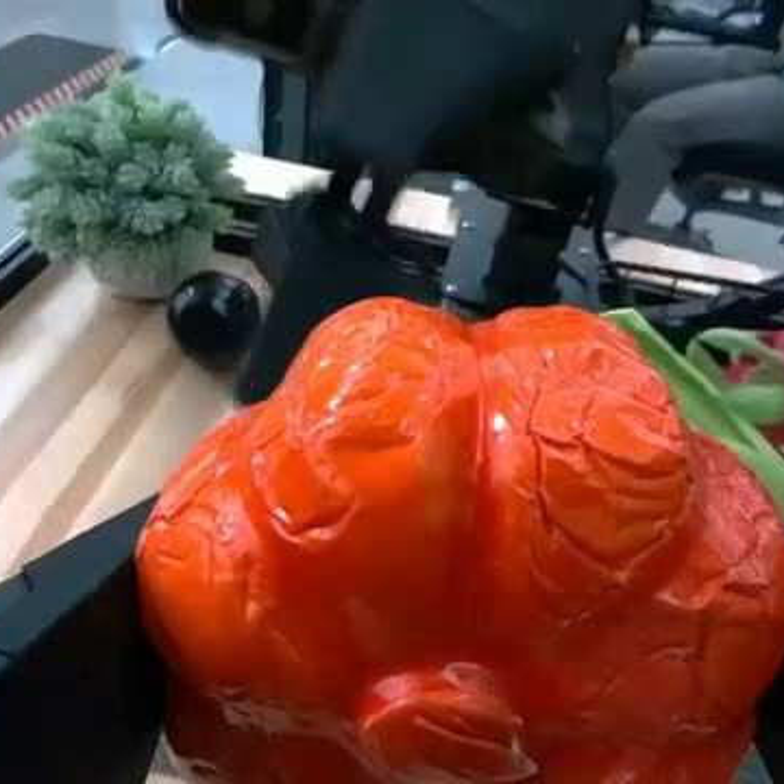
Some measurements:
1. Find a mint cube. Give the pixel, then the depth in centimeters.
Not in this picture.
2. At which pixel can you see a lumpy red-orange fruit, and how far away, in centimeters?
(480, 523), 6.9 cm
3. Locate the small dark ball and estimate the distance from the camera (centimeters).
(216, 316), 45.1 cm
